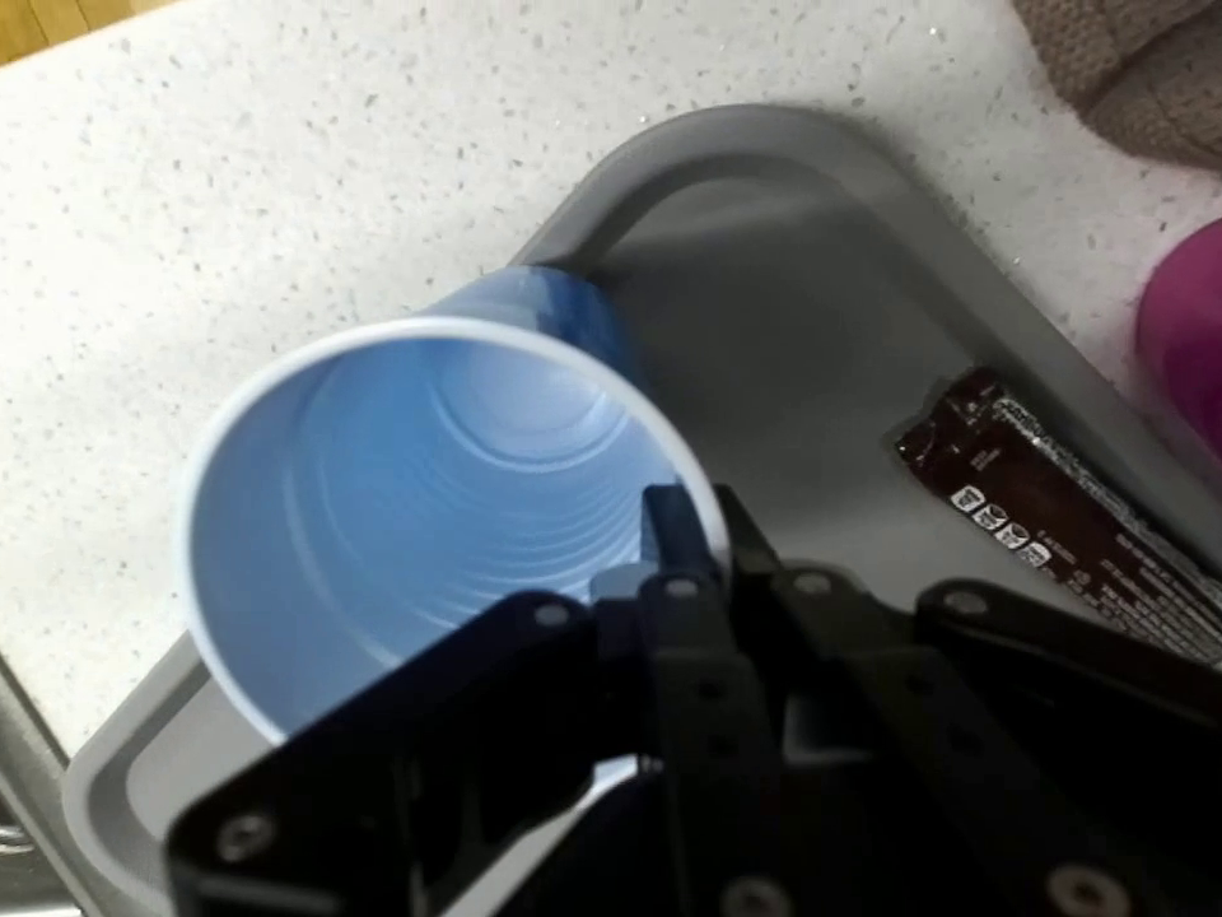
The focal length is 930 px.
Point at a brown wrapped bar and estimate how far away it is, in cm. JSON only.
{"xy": [1077, 517], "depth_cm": 26.4}
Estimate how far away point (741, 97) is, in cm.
25.1
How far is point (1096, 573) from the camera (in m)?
0.267
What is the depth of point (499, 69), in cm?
25.6
